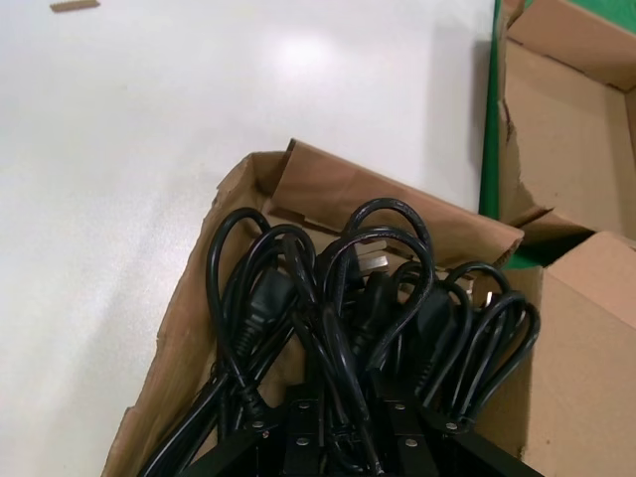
From the viewpoint of this photo, the spot at (608, 269) is 293 mm away.
The vector from the spot at (58, 191) to the spot at (608, 269) has a length of 396 mm.
The spot at (39, 248) has a depth from the camera of 237 mm.
The spot at (469, 364) sits 238 mm from the camera.
The z-distance from the camera to the spot at (48, 231) is 242 mm.
Measured from the camera, the spot at (476, 46) is 407 mm away.
From where the picture was taken, the spot at (58, 191) is about 251 mm away.
